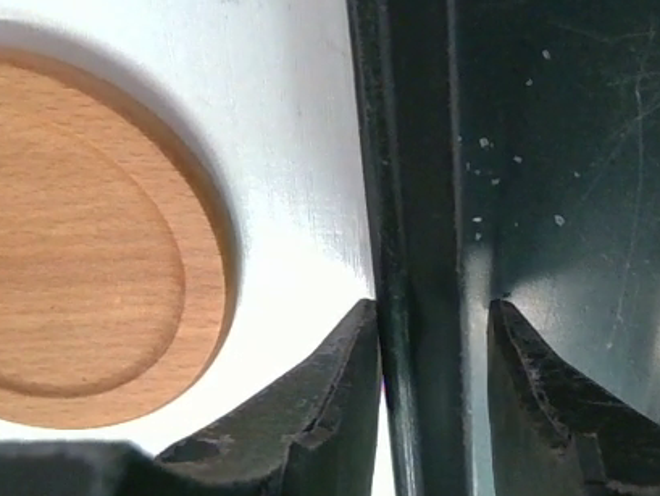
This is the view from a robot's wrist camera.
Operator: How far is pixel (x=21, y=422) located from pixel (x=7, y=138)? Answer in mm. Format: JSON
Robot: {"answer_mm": 71}
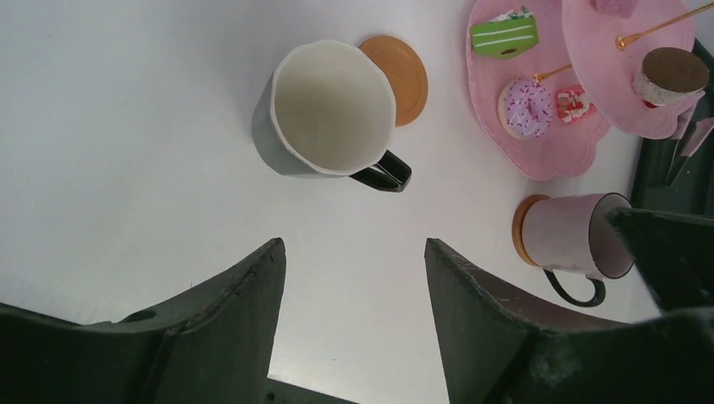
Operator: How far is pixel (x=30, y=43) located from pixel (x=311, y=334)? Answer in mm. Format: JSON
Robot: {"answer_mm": 304}
